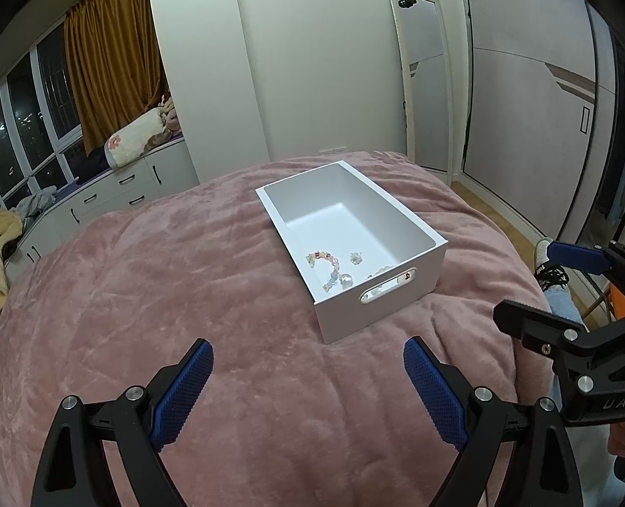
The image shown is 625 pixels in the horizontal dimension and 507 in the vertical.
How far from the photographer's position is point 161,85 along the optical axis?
4.301 ft

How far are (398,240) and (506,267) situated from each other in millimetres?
188

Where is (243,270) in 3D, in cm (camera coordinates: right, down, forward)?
(-12.4, 2.9, 45.2)

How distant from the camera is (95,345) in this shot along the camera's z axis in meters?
0.324

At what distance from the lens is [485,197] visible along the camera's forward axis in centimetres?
152.3

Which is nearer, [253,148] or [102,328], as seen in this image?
[102,328]

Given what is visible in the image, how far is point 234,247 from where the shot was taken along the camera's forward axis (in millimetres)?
500

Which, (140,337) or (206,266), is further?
(206,266)

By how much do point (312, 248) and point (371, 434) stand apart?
326mm

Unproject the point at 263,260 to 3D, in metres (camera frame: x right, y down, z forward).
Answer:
(-0.088, 0.012, 0.463)

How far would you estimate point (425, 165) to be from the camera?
1.752m

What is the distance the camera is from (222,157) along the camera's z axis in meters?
1.182

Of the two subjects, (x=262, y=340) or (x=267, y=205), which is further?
(x=267, y=205)

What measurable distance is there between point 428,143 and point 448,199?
1380 millimetres

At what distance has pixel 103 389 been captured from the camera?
0.882ft

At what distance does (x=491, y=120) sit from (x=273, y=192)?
1.628 m

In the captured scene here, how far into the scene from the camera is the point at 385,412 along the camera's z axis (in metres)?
0.245

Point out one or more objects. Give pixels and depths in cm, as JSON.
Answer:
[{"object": "pink blanket", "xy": [157, 275], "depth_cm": 46.2}]
